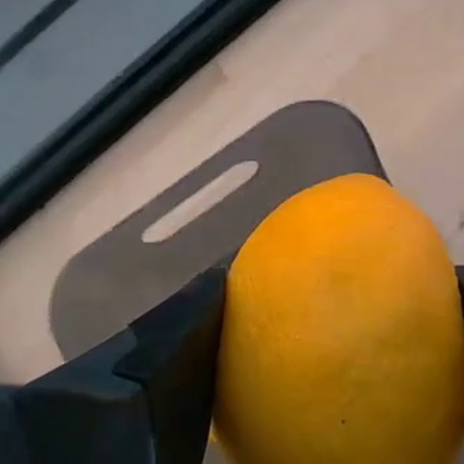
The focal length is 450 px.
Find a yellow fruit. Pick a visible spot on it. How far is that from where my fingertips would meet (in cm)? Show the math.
Where the fingertips would meet: pixel (334, 298), depth: about 11.0 cm
Yellow fruit: pixel (342, 380), depth: about 7.6 cm
Ahead = object depth - fingertip depth = 7.6 - 11.0 = -3.4 cm
Right of the fingertips: about -0.2 cm
Down from the fingertips: about 0.8 cm
Distance = sqrt(ahead^2 + right^2 + down^2) = sqrt((-3.4)^2 + (-0.2)^2 + 0.8^2) = 3.5 cm
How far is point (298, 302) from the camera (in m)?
0.08
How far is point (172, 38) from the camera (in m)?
0.25
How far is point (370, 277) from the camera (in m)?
0.08
